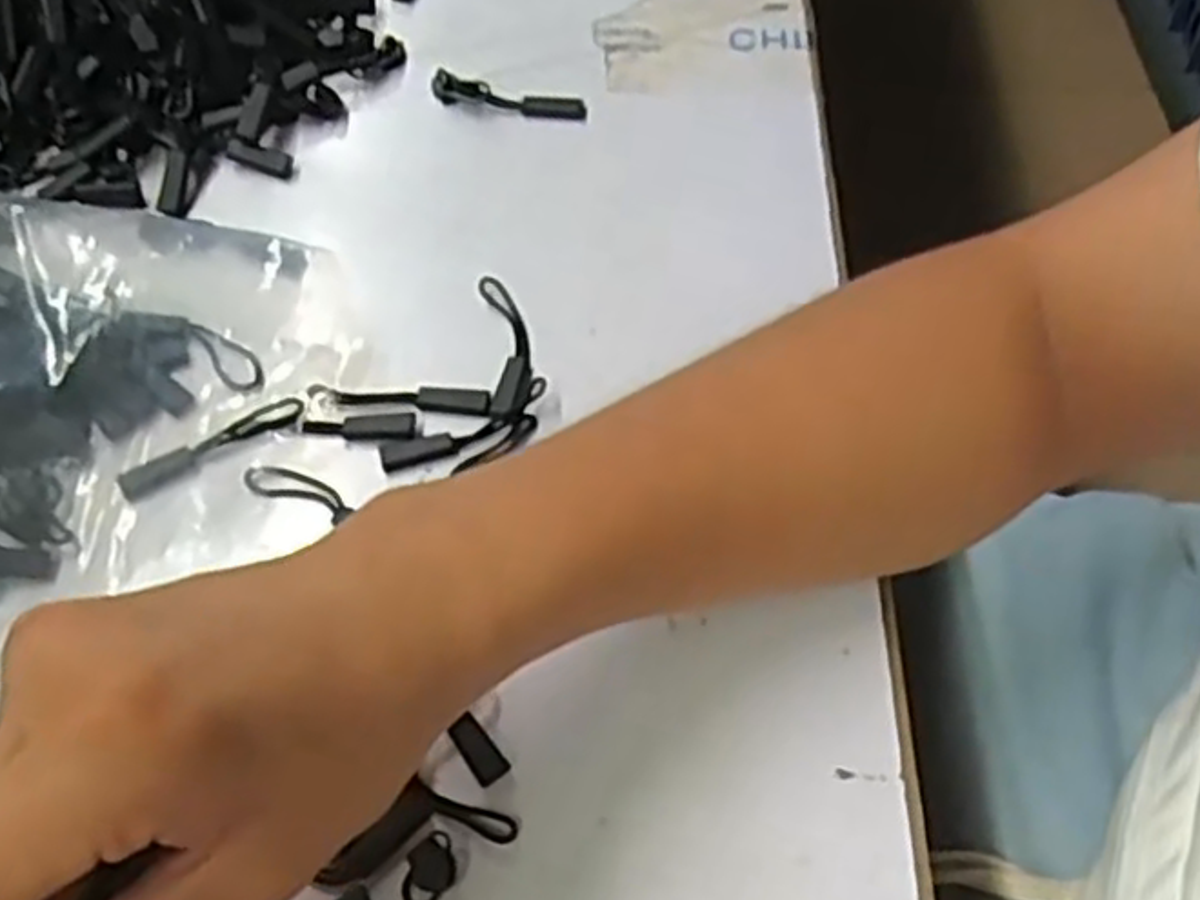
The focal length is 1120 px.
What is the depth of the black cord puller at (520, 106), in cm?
43.8
